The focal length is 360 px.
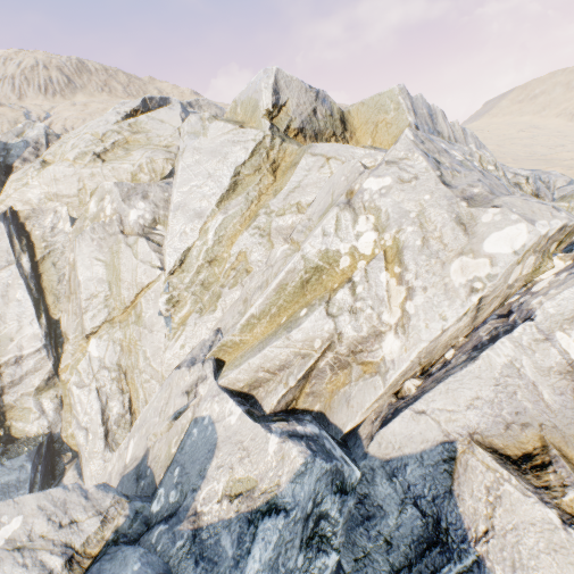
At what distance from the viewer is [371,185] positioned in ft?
29.7

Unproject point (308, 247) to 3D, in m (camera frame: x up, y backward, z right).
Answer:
(0.97, -8.65, 0.49)

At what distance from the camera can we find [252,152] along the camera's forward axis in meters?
15.4

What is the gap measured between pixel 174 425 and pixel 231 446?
9.77 feet

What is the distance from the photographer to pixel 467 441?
5888 millimetres

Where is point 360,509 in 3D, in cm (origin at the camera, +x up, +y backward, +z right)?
(-364, -635, 119)

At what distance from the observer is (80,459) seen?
55.4 ft

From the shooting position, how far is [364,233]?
8437mm

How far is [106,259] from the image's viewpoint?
17225 mm

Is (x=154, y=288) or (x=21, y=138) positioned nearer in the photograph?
(x=154, y=288)

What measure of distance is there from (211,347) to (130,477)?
4.19 metres

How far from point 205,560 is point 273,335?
434 centimetres

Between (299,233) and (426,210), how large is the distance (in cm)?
447

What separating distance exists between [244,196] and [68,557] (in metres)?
12.5

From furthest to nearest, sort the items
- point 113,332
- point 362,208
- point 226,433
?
point 113,332
point 362,208
point 226,433

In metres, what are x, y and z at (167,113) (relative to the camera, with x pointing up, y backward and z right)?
(11.88, -23.51, -8.16)

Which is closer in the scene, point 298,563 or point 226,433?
point 298,563

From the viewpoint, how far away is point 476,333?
7292mm

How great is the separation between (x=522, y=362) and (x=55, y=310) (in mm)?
22055

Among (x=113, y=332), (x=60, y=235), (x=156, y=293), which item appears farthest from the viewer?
(x=60, y=235)

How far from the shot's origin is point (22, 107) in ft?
196

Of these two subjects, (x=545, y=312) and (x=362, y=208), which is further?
(x=362, y=208)

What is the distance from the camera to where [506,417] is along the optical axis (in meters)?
5.81
